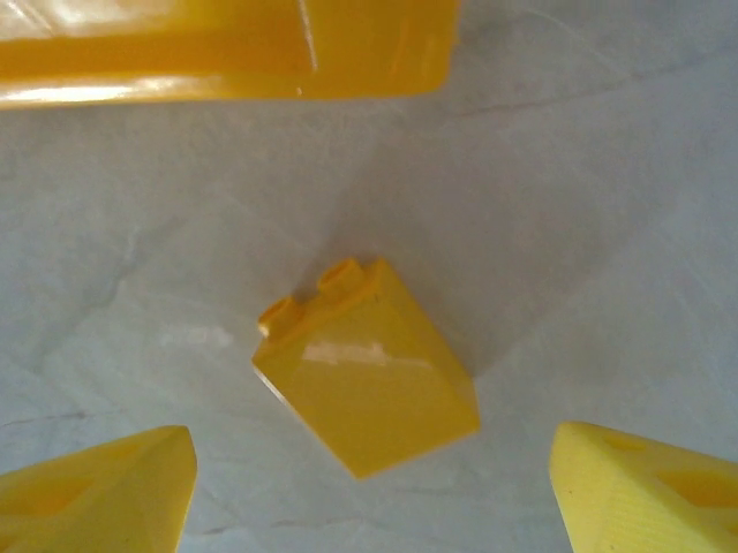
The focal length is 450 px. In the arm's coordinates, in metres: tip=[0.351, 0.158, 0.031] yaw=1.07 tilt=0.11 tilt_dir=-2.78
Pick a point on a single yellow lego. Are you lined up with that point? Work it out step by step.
Single yellow lego: at (363, 373)
Going straight down, the gripper lands at: (371, 439)
Error right in the image ≈ -0.002 m
Error up in the image ≈ 0.016 m
Image right, in the arm's axes = (cos(yaw), sin(yaw)) = (cos(1.07), sin(1.07)) = (0.480, 0.877)
Image up, in the arm's axes = (-sin(yaw), cos(yaw)) = (-0.877, 0.480)
Move = error right * image right + error up * image up = -0.002 * (0.480, 0.877) + 0.016 * (-0.877, 0.480) = (-0.015, 0.006) m
New position = tip + move = (0.351, 0.158) + (-0.015, 0.006) = (0.336, 0.164) m
Length of the move = sqrt((-0.015)^2 + 0.006^2) = 0.016 m
Lined up (within 0.02 m)? 0.016 < 0.02, so yes
